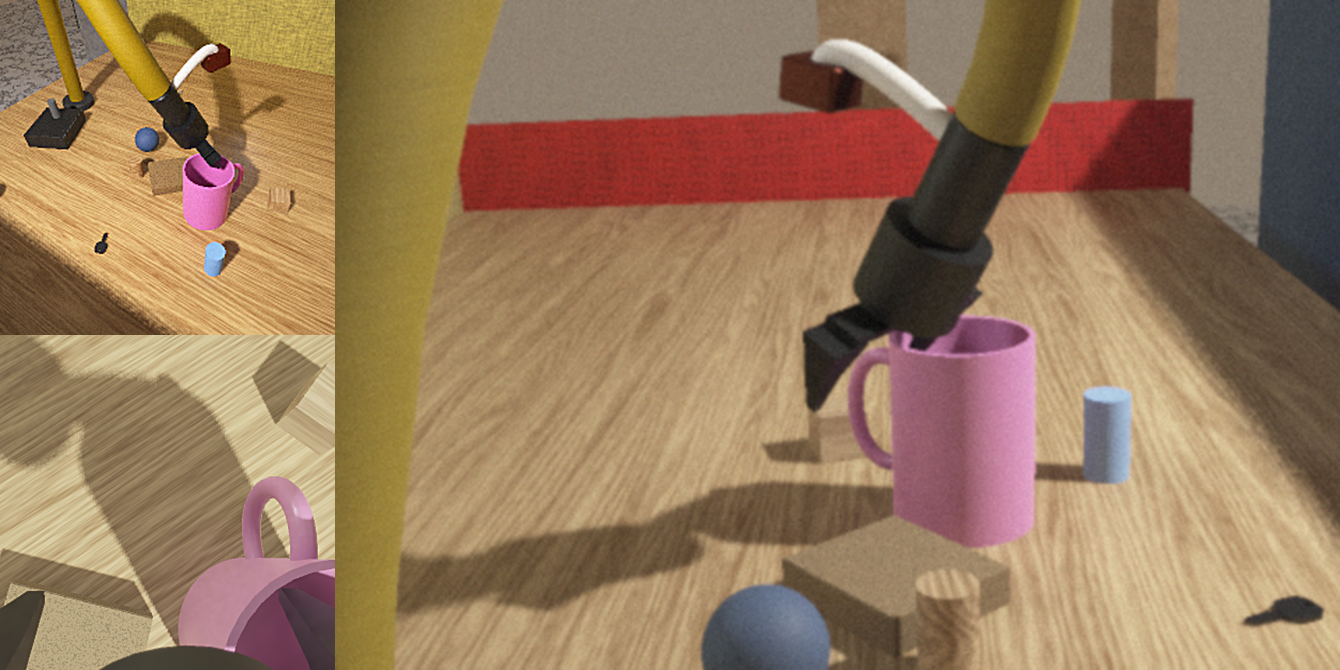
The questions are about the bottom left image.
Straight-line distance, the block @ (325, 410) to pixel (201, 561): 4.4 in.
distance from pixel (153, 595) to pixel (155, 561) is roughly 0.8 in
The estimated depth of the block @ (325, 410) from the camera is 9.0 in.
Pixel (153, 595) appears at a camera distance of 9.5 in.
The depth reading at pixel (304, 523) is 6.0 in.
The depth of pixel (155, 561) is 9.6 in.
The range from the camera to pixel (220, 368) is 10.3 in.
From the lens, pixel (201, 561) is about 9.6 in away.
